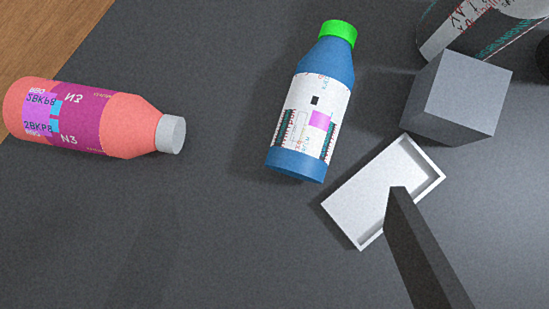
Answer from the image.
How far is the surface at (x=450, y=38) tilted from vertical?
Roughly 0 degrees.

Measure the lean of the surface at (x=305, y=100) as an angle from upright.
Roughly 70 degrees.

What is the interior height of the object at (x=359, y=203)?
Roughly 0.8 cm.

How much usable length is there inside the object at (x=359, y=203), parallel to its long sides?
Roughly 8.8 cm.

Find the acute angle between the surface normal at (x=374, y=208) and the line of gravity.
Roughly 0 degrees.

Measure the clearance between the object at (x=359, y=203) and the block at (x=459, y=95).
Roughly 0.6 cm.

